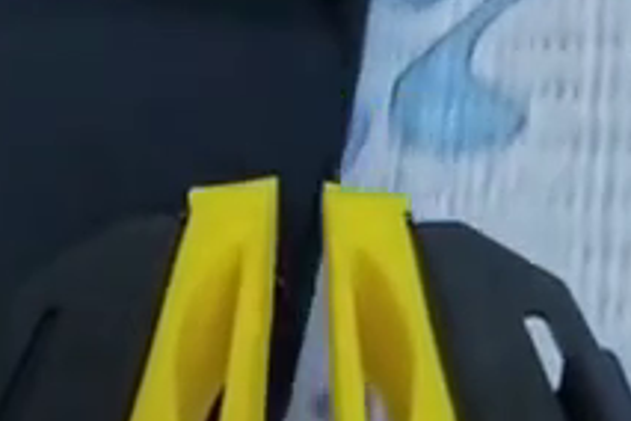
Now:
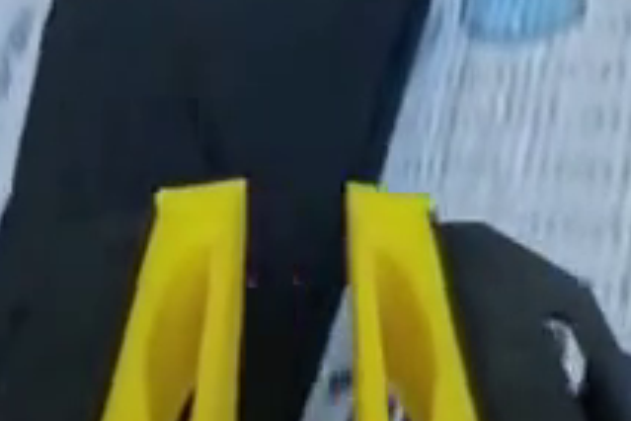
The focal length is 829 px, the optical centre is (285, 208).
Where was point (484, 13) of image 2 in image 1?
[415, 118]
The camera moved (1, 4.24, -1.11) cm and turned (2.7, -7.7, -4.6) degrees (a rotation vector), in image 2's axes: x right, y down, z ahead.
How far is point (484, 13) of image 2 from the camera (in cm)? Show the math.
In image 1: (415, 118)
Lens distortion: small
Corrected for the turn = (415, 118) rotated by (-2.7, 7.7, 4.6) degrees = (537, 171)
Disparity in y = 171 - 13 = 158 px
Pixels from centre = 171 - 208 = -37 px
Depth = (focal length · move down - pixels from centre · move ahead) / disparity = (829 · 4.24 - (-37) · (-1.11)) / 158 = (3514.96 - 41.07) / 158 = 3473.89 / 158 = 22.0 cm
